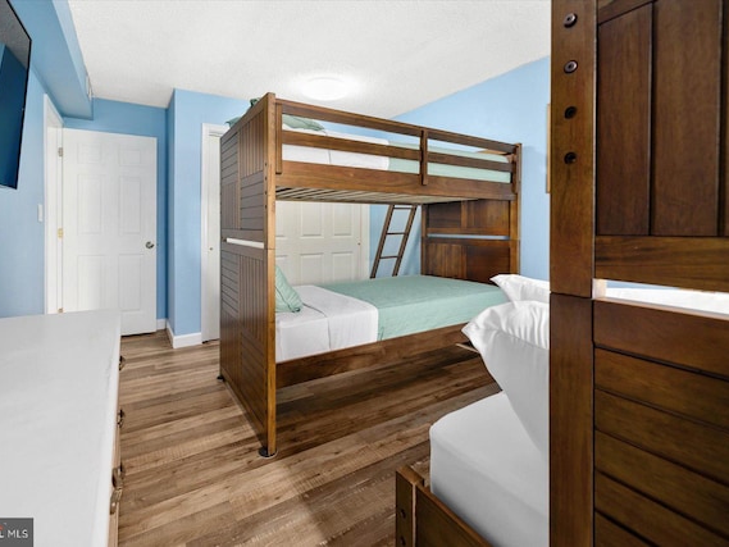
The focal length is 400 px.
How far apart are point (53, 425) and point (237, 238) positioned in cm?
182

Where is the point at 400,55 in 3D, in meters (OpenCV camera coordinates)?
(0.25, -1.56, 2.85)

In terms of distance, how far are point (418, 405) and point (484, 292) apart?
3.29 feet

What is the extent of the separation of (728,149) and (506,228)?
2877mm

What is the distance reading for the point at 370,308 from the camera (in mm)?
2357

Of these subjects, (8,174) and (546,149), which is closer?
(8,174)

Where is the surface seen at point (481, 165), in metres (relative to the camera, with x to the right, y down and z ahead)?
(0.82, -0.76, 2.82)

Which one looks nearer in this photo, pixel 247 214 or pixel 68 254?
pixel 247 214

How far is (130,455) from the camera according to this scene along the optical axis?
1.86 meters

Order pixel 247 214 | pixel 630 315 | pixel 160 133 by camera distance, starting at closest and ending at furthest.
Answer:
pixel 630 315
pixel 247 214
pixel 160 133

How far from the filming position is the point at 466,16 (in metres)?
2.34

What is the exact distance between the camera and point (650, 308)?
1.69 ft

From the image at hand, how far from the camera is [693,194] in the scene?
45cm

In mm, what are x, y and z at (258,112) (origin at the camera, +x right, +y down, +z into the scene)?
(-525, -796, 1950)

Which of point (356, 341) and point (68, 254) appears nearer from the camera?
point (356, 341)

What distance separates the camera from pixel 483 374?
2.95 metres

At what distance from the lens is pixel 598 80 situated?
0.53 m

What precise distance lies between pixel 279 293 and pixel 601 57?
194cm

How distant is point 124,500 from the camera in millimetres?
1562

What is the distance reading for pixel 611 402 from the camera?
55cm

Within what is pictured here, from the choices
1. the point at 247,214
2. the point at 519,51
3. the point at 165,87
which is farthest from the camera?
the point at 165,87

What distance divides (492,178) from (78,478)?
9.56 feet

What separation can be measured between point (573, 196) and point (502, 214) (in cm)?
280
